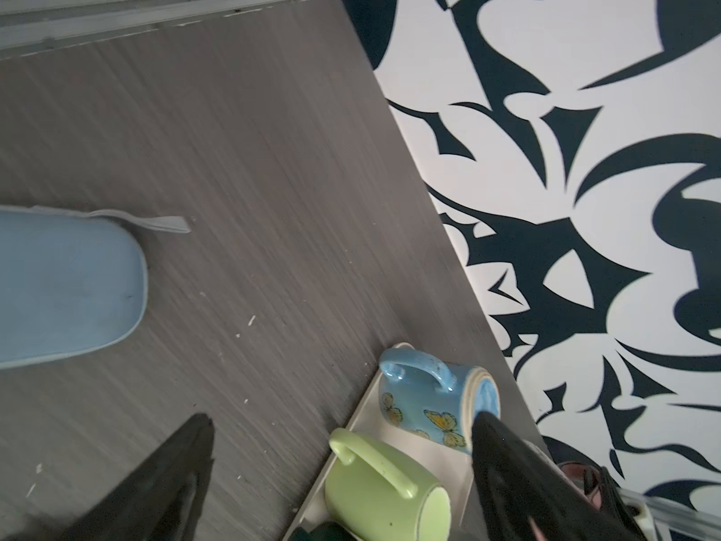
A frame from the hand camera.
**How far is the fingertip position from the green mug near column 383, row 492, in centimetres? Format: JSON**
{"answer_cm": 23.4}

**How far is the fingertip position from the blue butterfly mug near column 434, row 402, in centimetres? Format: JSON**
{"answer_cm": 27.2}

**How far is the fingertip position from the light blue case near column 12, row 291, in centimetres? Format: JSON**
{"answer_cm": 19.2}

